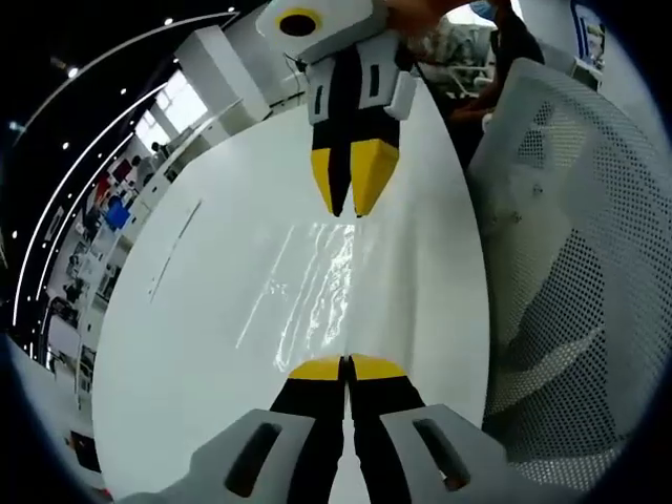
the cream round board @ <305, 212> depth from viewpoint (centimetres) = Not visible
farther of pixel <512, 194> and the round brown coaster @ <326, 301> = No round brown coaster visible
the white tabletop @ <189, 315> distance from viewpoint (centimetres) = 28
